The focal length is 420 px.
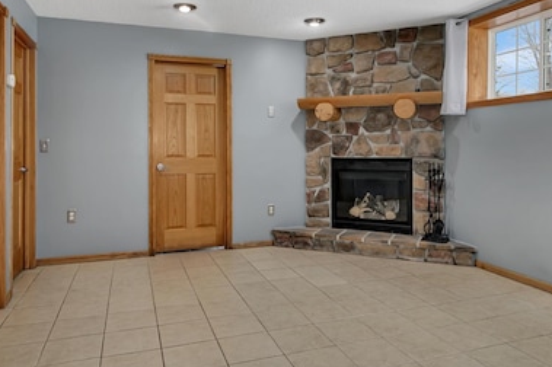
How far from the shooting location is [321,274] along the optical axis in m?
3.71

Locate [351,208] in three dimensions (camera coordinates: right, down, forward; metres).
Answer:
(0.86, 0.27, 4.79)

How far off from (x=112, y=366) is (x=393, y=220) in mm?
3201

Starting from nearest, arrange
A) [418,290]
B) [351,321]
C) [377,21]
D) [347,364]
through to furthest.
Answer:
[347,364], [351,321], [418,290], [377,21]

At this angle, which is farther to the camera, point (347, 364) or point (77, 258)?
point (77, 258)

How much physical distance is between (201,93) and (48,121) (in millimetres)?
1484

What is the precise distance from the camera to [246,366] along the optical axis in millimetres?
2214

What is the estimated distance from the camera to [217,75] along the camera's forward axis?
449cm

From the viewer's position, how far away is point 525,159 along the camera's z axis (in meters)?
3.37

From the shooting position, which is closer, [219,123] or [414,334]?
[414,334]

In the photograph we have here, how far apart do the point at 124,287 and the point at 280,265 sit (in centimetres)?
136

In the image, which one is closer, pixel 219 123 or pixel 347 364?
pixel 347 364

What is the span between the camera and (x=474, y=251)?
3.91 m

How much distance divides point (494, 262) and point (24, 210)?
13.8 ft

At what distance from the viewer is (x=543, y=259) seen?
3278 mm

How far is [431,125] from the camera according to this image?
4.28 metres

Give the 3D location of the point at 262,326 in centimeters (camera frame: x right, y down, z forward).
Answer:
(-8, 87, 268)

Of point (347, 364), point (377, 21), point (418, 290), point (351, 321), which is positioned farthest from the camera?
point (377, 21)

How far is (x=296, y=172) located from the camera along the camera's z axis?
15.7ft

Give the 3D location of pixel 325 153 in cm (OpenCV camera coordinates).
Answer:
(57, -35, 474)

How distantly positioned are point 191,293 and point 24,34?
2499 millimetres

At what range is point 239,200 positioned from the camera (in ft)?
15.1

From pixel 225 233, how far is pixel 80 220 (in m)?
1.43
